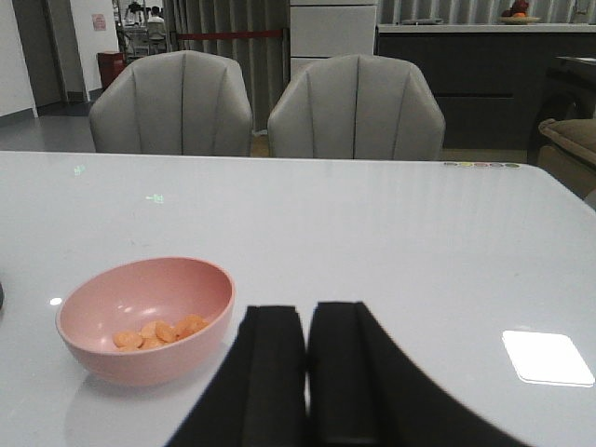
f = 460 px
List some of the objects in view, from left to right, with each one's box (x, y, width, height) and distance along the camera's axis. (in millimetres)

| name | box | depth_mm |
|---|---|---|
| pink bowl | [56, 257, 179, 129] | 407 |
| gray armchair | [89, 50, 163, 106] | 1418 |
| orange food piece | [113, 331, 30, 17] | 379 |
| orange food piece | [140, 337, 24, 13] | 380 |
| orange food piece | [155, 321, 21, 22] | 391 |
| gray armchair | [268, 55, 177, 105] | 1328 |
| brown cushion | [538, 118, 58, 47] | 1408 |

